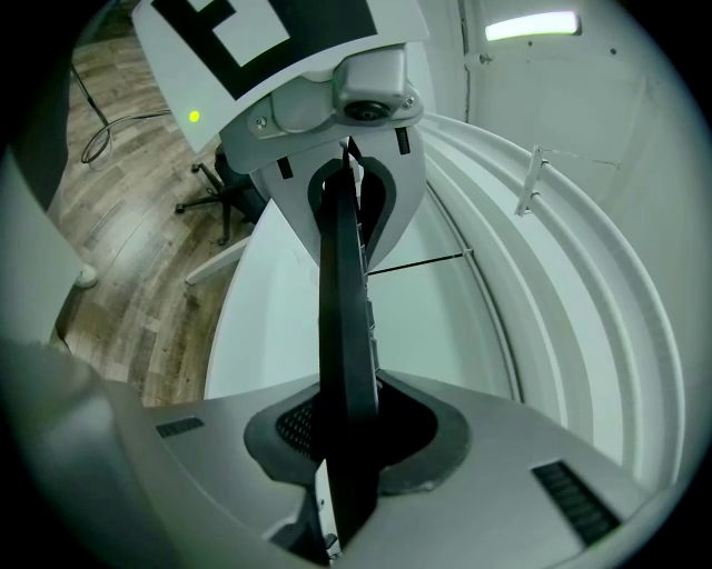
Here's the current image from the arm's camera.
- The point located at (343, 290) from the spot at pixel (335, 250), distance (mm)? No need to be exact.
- Straight line: 27 millimetres.
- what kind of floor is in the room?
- It's a wood-look plank floor in greyish brown.
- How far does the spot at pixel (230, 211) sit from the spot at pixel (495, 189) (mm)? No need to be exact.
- My estimate is 2196 millimetres.
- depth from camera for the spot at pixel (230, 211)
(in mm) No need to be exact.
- 1151 millimetres or so.
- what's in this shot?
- A fisheye wrist view of a grey and white gripper around a long flat black object seen edge-on, with a white table, a white wall and a wood-look floor behind it.
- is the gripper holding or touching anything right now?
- It looks to have a long, flat black object between its dark-padded jaws.
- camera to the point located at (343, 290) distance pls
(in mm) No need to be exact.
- Close to 96 millimetres.
